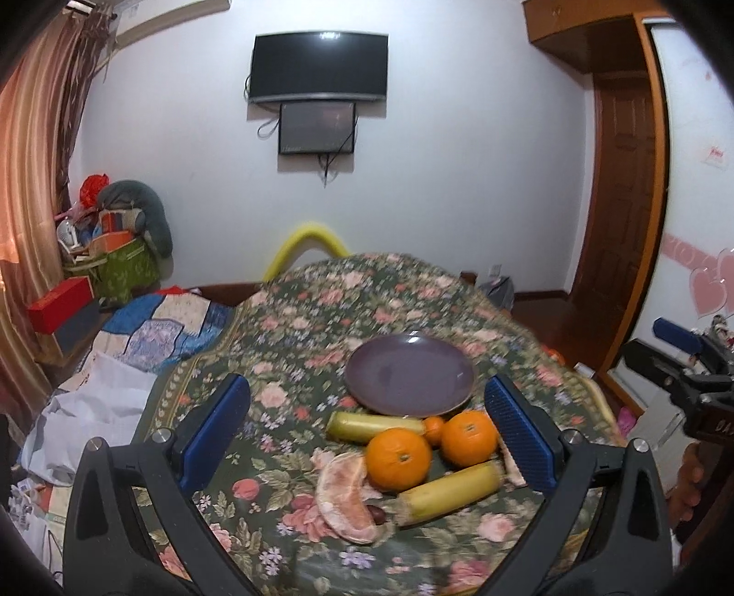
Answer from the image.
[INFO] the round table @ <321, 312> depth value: 0.66 m.
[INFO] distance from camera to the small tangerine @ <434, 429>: 0.29 m.
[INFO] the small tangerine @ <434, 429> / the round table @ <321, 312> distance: 0.43 m.
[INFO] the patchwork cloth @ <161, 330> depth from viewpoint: 0.74 m.
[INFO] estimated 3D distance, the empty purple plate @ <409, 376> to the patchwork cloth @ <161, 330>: 0.81 m.
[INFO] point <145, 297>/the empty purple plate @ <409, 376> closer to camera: The empty purple plate @ <409, 376>.
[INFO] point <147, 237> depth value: 1.23 m.
